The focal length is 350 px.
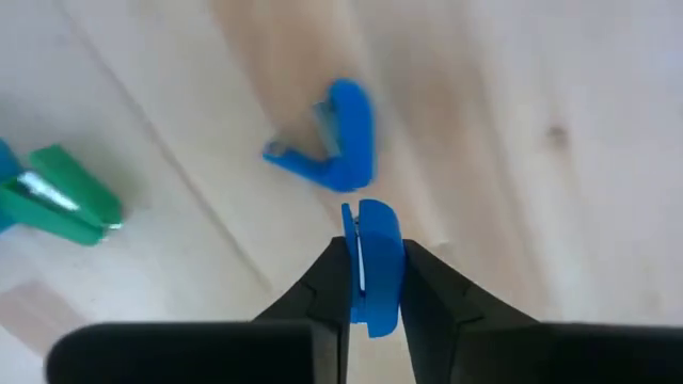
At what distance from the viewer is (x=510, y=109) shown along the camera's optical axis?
137 millimetres

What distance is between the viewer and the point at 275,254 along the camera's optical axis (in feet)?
0.538

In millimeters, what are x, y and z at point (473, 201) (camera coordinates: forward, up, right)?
(154, -3, 58)

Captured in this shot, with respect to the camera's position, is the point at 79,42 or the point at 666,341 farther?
the point at 79,42

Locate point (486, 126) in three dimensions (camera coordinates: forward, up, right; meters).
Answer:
(0.140, 0.027, 0.058)

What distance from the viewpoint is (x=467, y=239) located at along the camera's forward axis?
0.163 m

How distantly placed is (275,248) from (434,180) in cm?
7.8

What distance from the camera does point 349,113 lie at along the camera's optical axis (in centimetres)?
12.3

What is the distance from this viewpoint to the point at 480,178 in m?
0.150

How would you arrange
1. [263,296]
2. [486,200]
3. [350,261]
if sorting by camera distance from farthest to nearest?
1. [263,296]
2. [486,200]
3. [350,261]

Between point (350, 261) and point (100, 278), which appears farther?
point (100, 278)

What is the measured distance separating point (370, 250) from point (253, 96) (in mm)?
79

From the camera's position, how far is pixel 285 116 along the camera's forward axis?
136 mm

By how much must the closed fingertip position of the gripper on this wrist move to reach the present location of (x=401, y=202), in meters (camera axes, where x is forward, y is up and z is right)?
(0.045, 0.015, 0.016)

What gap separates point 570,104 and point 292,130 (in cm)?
11.1

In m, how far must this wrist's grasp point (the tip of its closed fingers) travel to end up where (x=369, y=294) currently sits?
0.021

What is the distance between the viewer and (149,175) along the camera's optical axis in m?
0.146

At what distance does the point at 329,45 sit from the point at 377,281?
0.280ft

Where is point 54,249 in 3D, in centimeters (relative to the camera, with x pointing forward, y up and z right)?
(16.0, -2.6, -13.3)

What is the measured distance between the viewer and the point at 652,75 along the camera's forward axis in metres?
0.133

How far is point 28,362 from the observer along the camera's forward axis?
190 millimetres

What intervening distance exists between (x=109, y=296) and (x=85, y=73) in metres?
0.108

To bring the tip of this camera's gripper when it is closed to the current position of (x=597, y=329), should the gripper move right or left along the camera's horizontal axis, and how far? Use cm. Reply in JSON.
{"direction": "right", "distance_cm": 1.6}

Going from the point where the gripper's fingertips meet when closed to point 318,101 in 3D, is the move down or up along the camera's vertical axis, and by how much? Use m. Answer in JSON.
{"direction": "up", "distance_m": 0.054}

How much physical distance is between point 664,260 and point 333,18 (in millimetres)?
195

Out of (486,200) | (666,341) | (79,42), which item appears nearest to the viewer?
(666,341)

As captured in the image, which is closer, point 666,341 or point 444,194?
point 666,341
